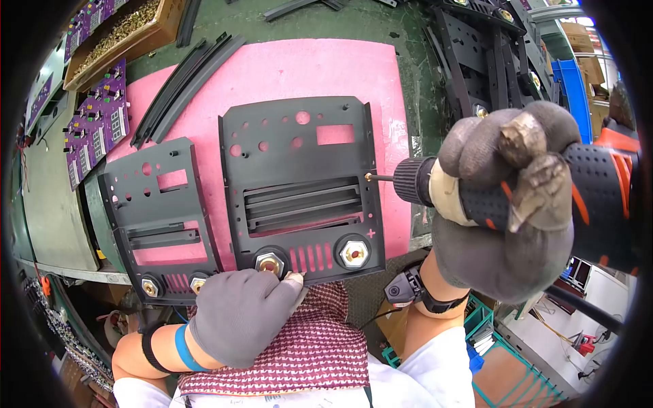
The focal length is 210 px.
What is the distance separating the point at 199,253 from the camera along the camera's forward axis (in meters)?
0.209

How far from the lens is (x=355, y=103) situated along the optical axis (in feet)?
0.671

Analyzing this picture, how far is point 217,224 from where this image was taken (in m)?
0.209

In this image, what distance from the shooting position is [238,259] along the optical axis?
19.4 cm

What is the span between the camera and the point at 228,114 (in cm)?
18.2

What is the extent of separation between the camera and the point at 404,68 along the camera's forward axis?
211 millimetres

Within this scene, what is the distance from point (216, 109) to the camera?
0.180 metres

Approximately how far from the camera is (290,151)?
0.669 feet
